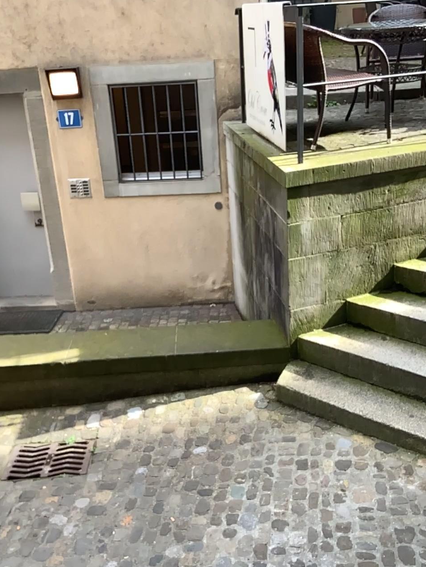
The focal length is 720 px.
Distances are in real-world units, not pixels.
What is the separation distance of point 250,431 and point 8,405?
1.71 metres

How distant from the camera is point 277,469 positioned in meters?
4.03

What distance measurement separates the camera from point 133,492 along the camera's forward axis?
397 centimetres

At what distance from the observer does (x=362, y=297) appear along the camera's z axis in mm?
4832

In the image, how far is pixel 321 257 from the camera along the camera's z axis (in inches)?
185

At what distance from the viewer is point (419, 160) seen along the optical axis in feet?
15.5

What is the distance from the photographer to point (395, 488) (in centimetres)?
373

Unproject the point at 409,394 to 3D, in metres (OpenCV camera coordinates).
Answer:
(1.19, 0.68, 4.33)

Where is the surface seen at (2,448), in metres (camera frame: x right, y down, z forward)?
(-1.33, 1.04, 4.49)

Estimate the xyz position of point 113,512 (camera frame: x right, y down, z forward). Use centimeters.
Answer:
(-54, 123, 382)

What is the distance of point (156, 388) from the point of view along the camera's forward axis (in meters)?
4.91

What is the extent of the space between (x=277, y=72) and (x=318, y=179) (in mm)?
850

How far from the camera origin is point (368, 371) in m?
4.49

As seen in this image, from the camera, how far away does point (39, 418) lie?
4.80 metres
